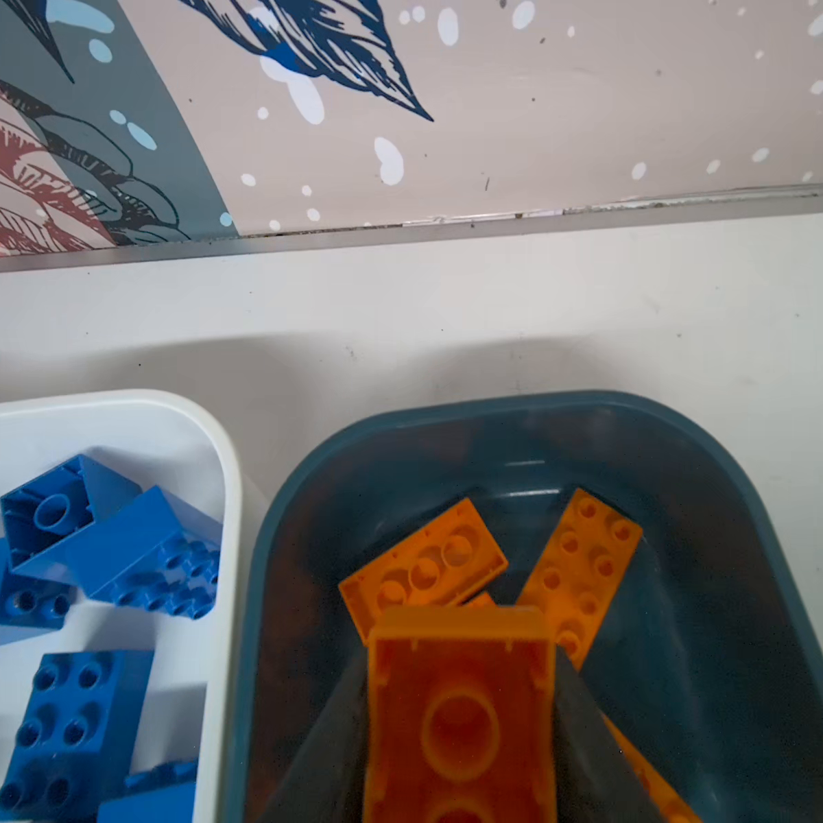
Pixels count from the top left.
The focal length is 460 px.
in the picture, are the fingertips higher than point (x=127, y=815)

yes

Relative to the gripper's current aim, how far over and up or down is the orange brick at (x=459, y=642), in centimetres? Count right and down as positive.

0.1, -2.3

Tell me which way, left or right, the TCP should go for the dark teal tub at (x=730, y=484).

right

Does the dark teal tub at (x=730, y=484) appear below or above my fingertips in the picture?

above

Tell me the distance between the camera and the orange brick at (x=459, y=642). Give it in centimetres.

7.3

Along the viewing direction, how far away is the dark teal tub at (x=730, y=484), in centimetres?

15.2

